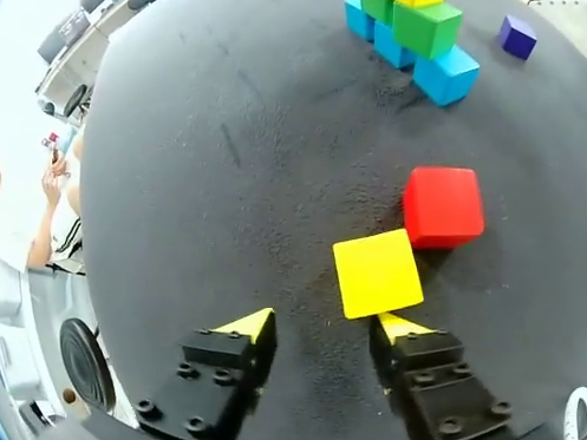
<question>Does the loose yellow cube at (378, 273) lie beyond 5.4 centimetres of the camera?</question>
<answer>yep</answer>
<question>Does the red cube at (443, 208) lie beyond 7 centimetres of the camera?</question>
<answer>yep</answer>
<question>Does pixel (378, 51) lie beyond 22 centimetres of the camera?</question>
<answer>nope</answer>
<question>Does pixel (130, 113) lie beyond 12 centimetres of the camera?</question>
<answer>yep</answer>
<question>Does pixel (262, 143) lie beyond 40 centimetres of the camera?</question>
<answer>nope</answer>
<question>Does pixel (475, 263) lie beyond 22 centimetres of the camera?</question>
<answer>nope</answer>
